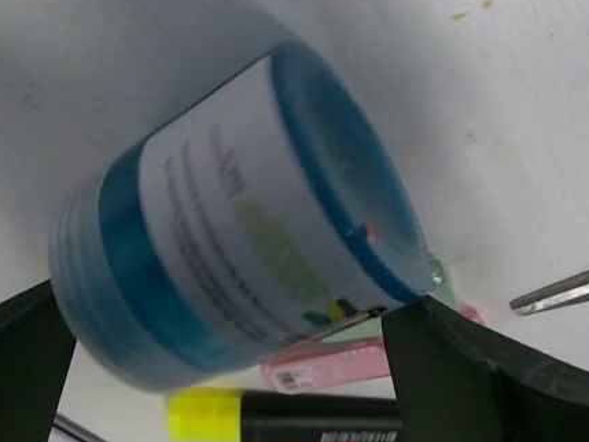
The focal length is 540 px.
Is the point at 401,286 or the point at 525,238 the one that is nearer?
the point at 401,286

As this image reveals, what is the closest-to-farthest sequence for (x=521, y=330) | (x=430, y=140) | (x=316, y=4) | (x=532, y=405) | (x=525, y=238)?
(x=532, y=405), (x=316, y=4), (x=430, y=140), (x=525, y=238), (x=521, y=330)

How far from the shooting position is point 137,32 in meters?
0.13

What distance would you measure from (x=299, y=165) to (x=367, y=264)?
0.072 ft

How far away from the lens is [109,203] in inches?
4.16

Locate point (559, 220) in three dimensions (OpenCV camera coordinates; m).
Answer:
(0.082, 0.000, 0.174)

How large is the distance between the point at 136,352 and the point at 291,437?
5.79 inches

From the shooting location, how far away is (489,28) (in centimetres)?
13.3

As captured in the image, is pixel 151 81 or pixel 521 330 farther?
pixel 521 330

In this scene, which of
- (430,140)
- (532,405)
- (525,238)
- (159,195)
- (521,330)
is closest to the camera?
(532,405)

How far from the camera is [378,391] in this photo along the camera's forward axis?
0.782 feet

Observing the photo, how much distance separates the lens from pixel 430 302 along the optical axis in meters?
0.12

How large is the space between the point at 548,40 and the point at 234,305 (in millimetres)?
100

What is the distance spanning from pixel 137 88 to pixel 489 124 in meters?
0.10

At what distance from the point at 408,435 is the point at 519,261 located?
8.7cm

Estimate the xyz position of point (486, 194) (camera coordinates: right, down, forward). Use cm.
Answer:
(5.7, -0.8, 16.7)

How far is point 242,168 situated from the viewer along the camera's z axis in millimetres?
94

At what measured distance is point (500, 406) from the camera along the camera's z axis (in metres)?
0.08

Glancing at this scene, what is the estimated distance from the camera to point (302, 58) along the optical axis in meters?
0.12

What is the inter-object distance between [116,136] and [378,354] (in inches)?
4.78

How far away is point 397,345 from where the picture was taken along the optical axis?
13.0 cm

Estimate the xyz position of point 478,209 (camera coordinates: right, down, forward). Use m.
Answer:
(0.056, -0.004, 0.171)

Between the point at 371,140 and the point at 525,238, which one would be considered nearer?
the point at 371,140
